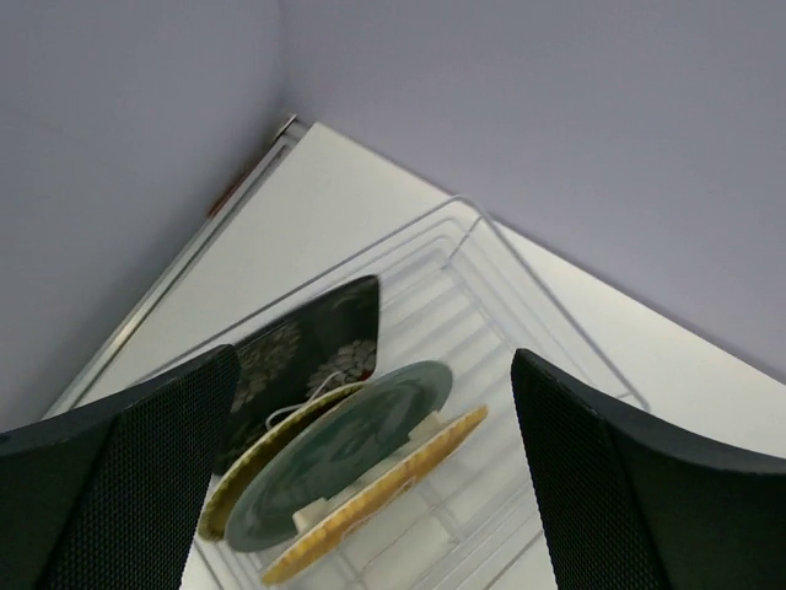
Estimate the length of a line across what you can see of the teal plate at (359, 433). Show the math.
True span ≈ 19.9 cm
Edge pixels: (228, 543), (441, 363)
Span in pixels = sqrt((441 - 228)^2 + (543 - 363)^2) = 279 px
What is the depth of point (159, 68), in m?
0.428
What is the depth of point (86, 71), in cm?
36.0
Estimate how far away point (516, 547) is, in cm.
50.2
